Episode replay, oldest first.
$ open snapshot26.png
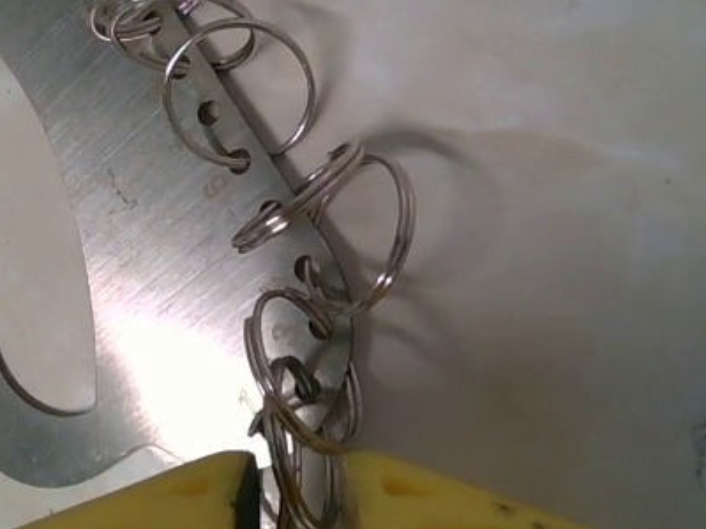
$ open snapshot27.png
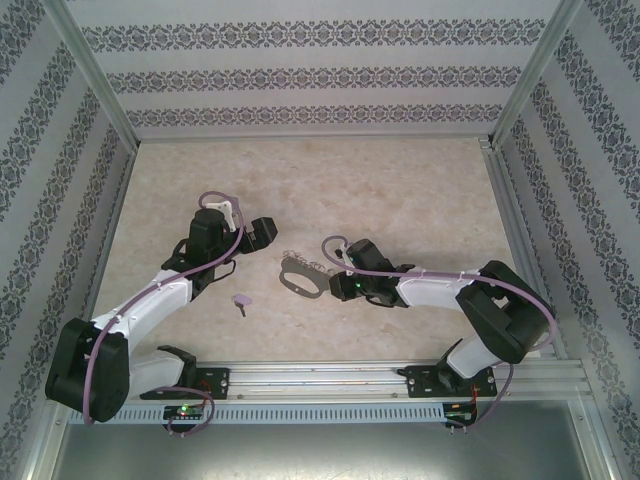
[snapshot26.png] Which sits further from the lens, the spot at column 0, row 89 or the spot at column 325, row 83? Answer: the spot at column 0, row 89
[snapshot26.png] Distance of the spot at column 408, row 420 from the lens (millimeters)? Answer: 100 mm
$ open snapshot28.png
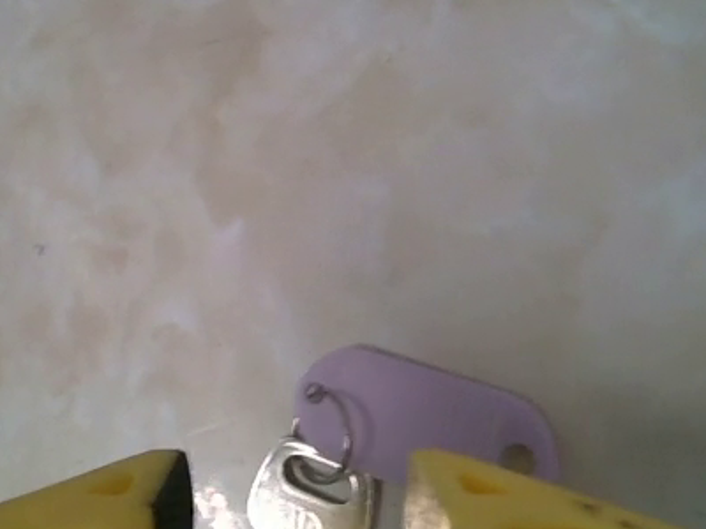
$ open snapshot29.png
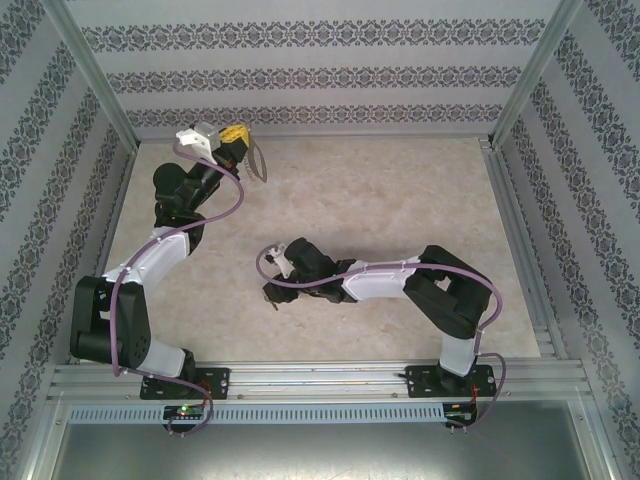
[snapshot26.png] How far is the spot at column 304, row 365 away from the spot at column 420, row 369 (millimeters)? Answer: 17 mm
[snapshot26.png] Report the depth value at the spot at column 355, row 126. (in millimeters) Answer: 103 mm
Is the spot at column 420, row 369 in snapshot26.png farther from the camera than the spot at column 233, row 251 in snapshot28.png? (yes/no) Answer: no
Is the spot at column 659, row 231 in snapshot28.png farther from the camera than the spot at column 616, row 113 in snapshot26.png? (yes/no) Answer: yes
